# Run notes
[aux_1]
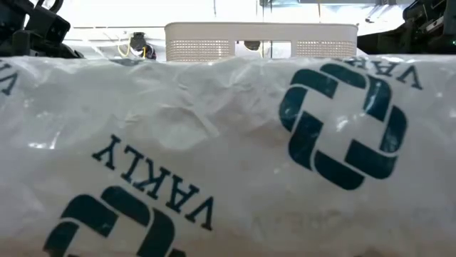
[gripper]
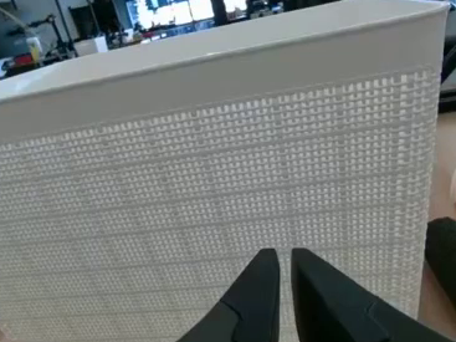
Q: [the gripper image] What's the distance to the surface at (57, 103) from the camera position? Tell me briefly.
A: Looks like 20.9 cm.
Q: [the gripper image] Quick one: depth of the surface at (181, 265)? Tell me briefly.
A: Maybe 25.1 cm.
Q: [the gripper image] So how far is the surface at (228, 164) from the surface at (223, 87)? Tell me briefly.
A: Estimated: 4.1 cm.
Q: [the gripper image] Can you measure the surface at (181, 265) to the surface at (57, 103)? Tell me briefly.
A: Approximately 11.7 cm.
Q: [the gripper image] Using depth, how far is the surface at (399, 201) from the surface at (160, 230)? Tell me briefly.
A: Estimated: 13.6 cm.
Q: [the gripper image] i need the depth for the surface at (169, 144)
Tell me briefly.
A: Around 21.2 cm.
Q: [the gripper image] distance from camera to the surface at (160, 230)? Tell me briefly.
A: About 24.0 cm.
